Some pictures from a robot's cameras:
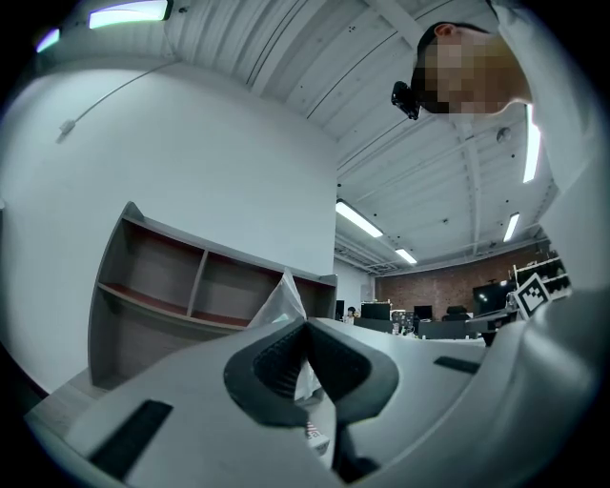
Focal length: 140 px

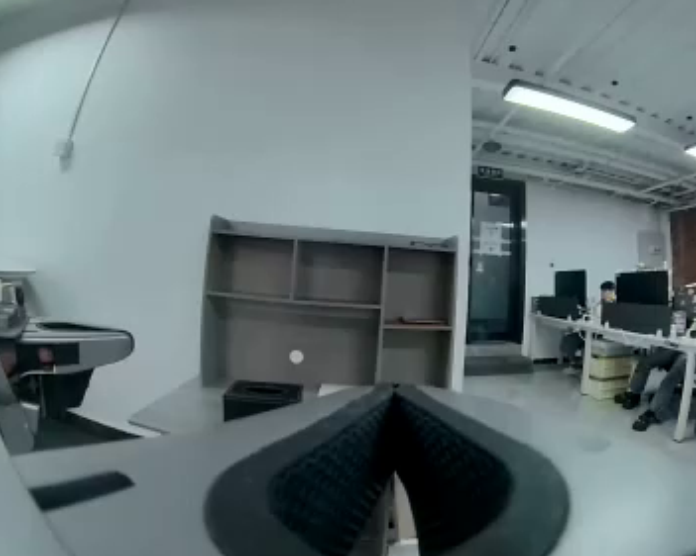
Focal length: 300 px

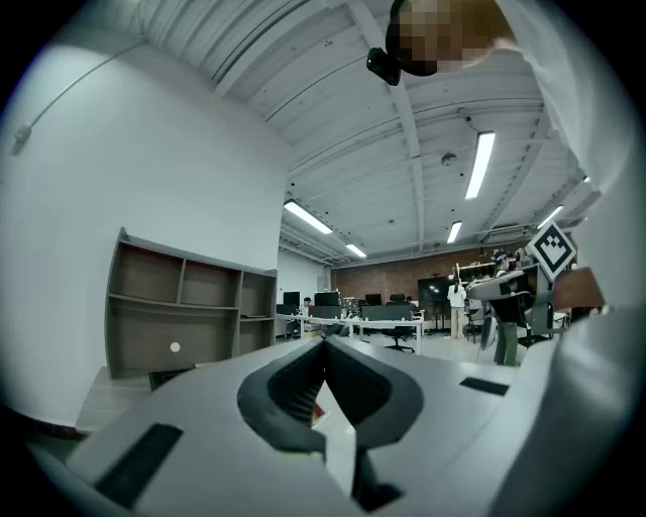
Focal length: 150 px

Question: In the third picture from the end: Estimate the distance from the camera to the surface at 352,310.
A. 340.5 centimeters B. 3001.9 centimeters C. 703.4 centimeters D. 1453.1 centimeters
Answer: A

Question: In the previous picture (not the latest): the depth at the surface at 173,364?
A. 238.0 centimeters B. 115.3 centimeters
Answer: B

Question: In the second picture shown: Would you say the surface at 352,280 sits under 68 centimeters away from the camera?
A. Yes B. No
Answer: B

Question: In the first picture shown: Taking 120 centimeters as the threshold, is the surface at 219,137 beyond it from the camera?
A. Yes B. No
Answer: B

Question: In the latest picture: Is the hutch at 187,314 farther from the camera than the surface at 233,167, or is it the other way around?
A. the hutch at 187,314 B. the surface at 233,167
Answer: B

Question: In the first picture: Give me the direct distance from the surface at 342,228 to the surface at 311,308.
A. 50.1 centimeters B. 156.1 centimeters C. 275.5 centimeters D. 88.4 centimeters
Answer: C

